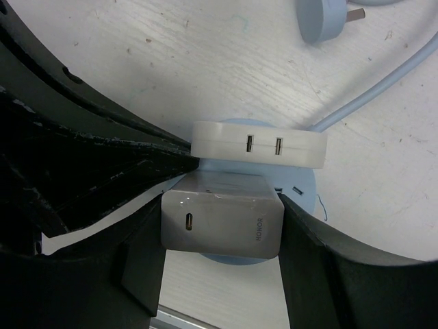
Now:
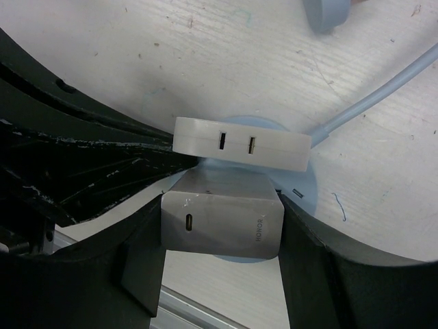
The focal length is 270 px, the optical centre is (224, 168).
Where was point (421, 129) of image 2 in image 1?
[390, 138]
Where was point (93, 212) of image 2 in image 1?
[87, 217]
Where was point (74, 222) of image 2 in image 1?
[65, 231]
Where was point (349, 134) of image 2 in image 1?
[332, 140]
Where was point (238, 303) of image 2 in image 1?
[223, 309]
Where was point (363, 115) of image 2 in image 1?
[345, 123]
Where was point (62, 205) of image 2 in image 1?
[58, 211]
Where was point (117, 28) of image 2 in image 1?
[103, 18]
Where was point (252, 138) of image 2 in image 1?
[278, 139]
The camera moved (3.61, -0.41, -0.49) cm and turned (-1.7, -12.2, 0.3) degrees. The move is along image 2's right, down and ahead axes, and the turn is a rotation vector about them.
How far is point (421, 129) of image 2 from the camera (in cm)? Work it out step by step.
Same point in image 1: (390, 138)
Lens distortion: small
Corrected for the turn = (390, 138) rotated by (1.7, 12.2, -0.3) degrees = (484, 122)
Parallax in x = 484 − 421 = 63 px
Pixels from centre = 484 − 224 = 260 px
Depth = (focal length × move right − pixels from centre × move ahead) ÷ parallax = (270 × 3.61 − 260 × (-0.49)) ÷ 63 = (974.7 − (-127.4)) ÷ 63 = 1102.1 ÷ 63 = 17.5 cm
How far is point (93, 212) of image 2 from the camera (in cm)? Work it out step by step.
Same point in image 1: (87, 217)
Lens distortion: small
Corrected for the turn = (87, 217) rotated by (1.7, 12.2, -0.3) degrees = (154, 206)
Parallax in x = 154 − 93 = 61 px
Pixels from centre = 154 − 224 = -70 px
Depth = (focal length × move right − pixels from centre × move ahead) ÷ parallax = (270 × 3.61 − (-70) × (-0.49)) ÷ 61 = (974.7 − 34.3) ÷ 61 = 940.4 ÷ 61 = 15.4 cm
